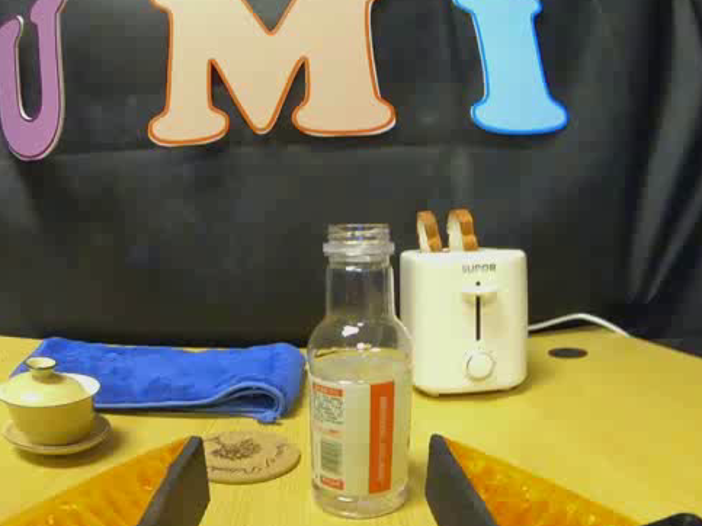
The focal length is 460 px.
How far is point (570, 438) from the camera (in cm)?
35.4
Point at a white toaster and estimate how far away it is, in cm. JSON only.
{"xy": [465, 318], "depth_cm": 48.1}
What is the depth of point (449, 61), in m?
0.696
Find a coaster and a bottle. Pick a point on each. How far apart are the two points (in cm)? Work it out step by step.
Coaster: at (250, 455), depth: about 36.7 cm
Bottle: at (361, 394), depth: about 25.7 cm
Gap across the image: about 14.1 cm
Depth gap = 36.7 - 25.7 = 11.0 cm
Straight-line distance = sqrt(gap across the image^2 + depth gap^2) = sqrt(14.1^2 + 11.0^2) = 17.9 cm
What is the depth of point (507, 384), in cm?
48.4
